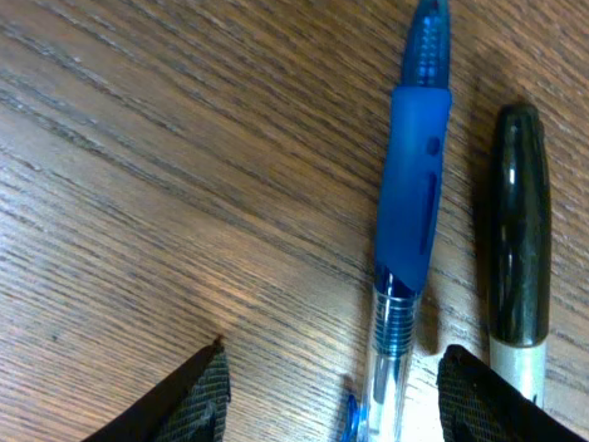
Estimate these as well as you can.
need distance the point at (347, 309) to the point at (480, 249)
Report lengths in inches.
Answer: 1.3 in
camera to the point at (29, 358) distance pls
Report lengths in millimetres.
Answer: 101 mm
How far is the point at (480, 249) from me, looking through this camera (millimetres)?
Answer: 90 mm
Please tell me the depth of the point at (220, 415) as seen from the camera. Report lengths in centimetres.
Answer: 9.3 cm
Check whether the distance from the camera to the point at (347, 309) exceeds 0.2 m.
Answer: no
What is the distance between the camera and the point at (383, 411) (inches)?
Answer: 4.0 in
